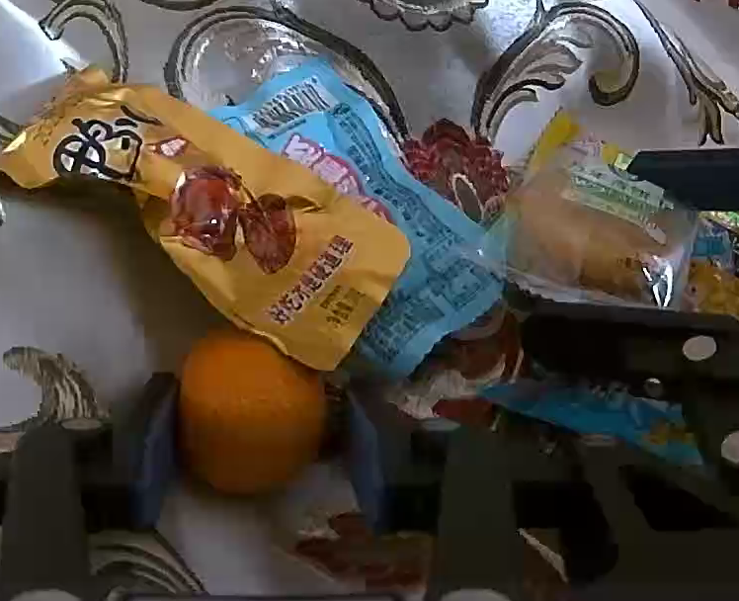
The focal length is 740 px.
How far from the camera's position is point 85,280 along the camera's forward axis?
6.31 inches

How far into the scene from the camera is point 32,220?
0.156 metres

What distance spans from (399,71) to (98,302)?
0.114 m

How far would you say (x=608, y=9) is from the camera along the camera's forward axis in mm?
228

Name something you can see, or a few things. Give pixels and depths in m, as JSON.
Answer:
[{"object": "bun", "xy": [602, 239], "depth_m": 0.178}, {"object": "blue packet", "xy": [440, 257], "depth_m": 0.197}, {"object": "orange", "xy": [251, 412], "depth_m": 0.134}, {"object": "yellow snack pouch", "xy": [216, 229], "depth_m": 0.163}]

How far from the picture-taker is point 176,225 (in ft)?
0.512

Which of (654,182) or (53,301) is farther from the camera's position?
(654,182)

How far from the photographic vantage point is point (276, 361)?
0.143 metres

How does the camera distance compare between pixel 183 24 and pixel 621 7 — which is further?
pixel 621 7

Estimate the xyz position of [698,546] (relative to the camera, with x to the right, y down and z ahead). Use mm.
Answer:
(36, 27, 71)

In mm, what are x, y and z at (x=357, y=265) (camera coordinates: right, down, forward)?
(-3, -9, 179)

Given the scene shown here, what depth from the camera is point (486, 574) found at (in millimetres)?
70

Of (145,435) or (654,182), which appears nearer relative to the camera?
(145,435)

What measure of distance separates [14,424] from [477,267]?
0.125 meters

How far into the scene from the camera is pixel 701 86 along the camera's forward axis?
0.829ft

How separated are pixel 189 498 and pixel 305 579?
0.029 meters

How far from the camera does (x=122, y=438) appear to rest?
106 millimetres

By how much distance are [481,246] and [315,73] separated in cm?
7.1
